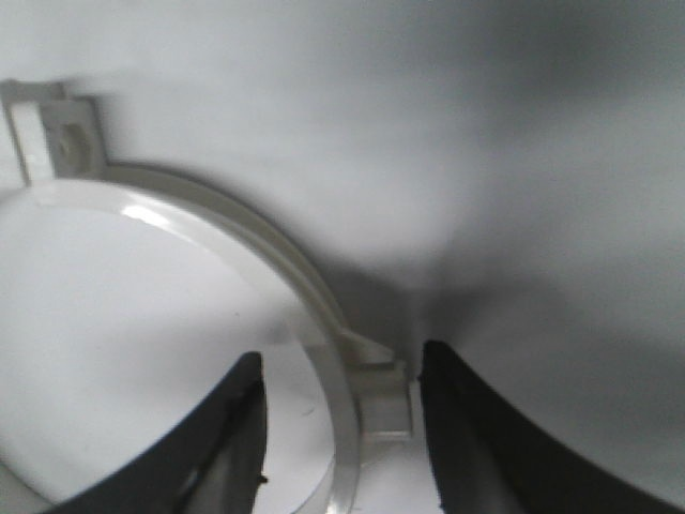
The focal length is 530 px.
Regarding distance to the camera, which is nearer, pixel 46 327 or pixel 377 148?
pixel 377 148

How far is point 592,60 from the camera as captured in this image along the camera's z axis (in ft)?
0.335

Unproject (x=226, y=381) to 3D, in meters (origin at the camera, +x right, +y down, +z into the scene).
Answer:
(-0.021, 0.025, 0.098)

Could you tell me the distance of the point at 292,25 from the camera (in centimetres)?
10.6

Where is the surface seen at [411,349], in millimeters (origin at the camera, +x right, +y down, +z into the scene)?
(17, 25, 124)

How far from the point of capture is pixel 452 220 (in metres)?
0.115

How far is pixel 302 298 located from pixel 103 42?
6.7 cm

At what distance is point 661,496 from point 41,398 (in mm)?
158

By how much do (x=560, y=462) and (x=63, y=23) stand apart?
0.399 ft

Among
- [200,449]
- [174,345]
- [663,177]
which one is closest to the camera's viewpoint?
[200,449]

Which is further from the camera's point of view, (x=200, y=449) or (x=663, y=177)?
(x=663, y=177)

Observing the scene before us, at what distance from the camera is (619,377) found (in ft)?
0.393

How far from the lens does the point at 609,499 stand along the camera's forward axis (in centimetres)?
6.1

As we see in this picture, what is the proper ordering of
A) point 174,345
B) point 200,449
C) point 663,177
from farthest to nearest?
point 174,345 > point 663,177 > point 200,449

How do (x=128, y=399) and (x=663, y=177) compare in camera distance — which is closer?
(x=663, y=177)

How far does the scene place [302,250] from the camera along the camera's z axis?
0.120m

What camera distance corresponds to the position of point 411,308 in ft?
0.400

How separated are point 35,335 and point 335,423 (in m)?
0.081

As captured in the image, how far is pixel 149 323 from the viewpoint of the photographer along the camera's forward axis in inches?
5.20

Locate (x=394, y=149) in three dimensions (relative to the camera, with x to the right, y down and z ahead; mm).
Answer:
(12, -20, 112)

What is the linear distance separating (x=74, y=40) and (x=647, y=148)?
11.9cm

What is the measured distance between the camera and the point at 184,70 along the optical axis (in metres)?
0.110
